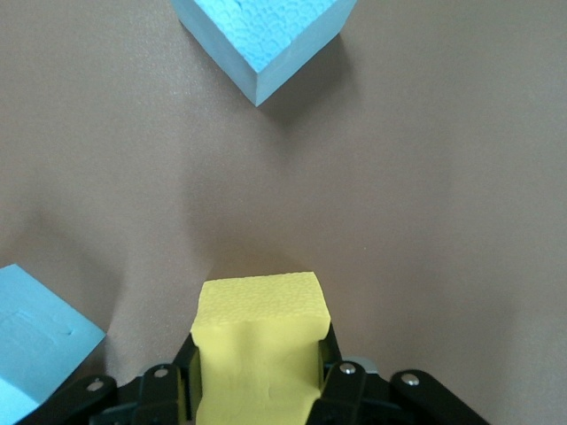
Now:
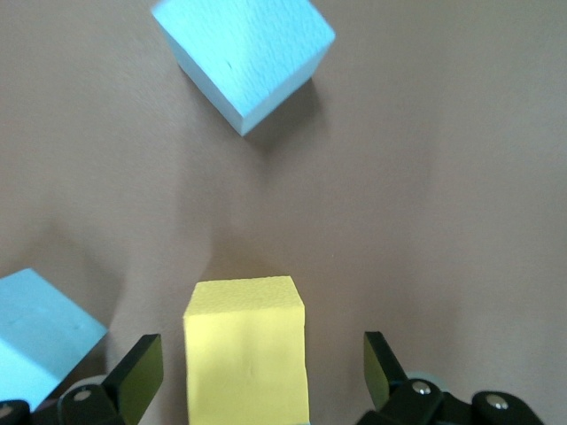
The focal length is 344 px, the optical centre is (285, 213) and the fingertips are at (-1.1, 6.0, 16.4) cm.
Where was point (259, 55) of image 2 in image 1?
out of view
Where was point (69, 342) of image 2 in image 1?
[59, 350]
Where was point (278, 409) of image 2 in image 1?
out of view
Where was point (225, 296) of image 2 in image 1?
[238, 298]
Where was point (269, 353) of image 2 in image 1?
[288, 369]
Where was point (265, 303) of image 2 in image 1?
[283, 307]
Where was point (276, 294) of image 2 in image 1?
[297, 296]
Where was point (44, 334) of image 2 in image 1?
[27, 343]
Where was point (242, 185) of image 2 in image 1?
[257, 165]
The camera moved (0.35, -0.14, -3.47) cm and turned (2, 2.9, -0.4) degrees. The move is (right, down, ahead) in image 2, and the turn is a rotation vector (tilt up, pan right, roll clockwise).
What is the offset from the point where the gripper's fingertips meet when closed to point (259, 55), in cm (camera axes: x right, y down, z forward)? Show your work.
Match in image 1: out of view, so can't triangulate
Depth by eye ≈ 15.5 cm
Right of the camera = (x - centre x) * depth / focal length = (259 - 285) * 15.5 / 344 = -1.2 cm
Down from the camera = (y - centre y) * depth / focal length = (55 - 213) * 15.5 / 344 = -7.1 cm
Offset = (right, down, depth) - fingertips = (-1.2, -7.1, 15.5) - (-1.1, 6.0, 16.4) = (-0.1, -13.1, -0.9) cm
If I closed now, would that point be between the fingertips? no
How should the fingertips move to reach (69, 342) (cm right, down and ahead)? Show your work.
Match in image 1: (59, 350)
Lens distortion: small
Without the rotation = (59, 350) rotated by (-2, -2.9, 0.4) degrees = (28, 368)
Disparity in x = 28 - 69 = -41 px
Pixels from centre = 28 - 285 = -257 px
Depth = (focal length * move right - pixels from centre * move ahead) / disparity = (344 * 0.35 - (-257) * (-3.47)) / (-41) = (120.4 - 891.79) / (-41) = -771.39 / (-41) = 18.8 cm
Right of the camera ≈ -12.0 cm
Down from the camera ≈ 7.1 cm
Offset = (right, down, depth) - fingertips = (-12.0, 7.1, 18.8) - (-1.1, 6.0, 16.4) = (-10.9, 1.1, 2.4) cm
If I closed now, would that point be between the fingertips? no
